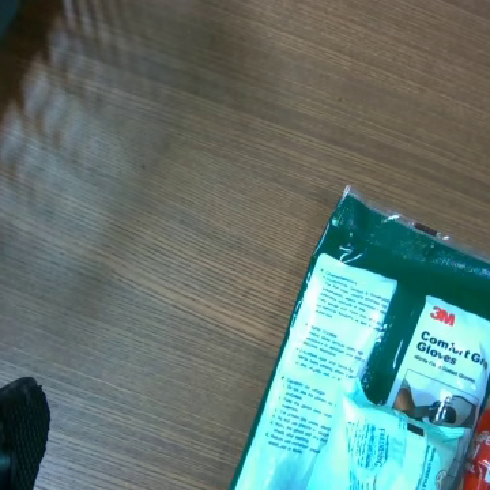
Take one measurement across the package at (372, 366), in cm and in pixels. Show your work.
Physical size ~ 12.7 cm
Opposite edges: (286, 336), (483, 405)
Size in pixels = sqrt((483 - 286)**2 + (405 - 336)**2) = 209 px
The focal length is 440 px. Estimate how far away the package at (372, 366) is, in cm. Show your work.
Depth = focal length * physical size / size in pixels = 440 * 12.7 / 209 = 26.7 cm
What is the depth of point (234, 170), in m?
0.292
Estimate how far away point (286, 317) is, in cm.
27.8
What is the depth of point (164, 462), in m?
0.258
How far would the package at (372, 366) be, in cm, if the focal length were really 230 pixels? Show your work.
Depth = focal length * physical size / size in pixels = 230 * 12.7 / 209 = 14.0 cm
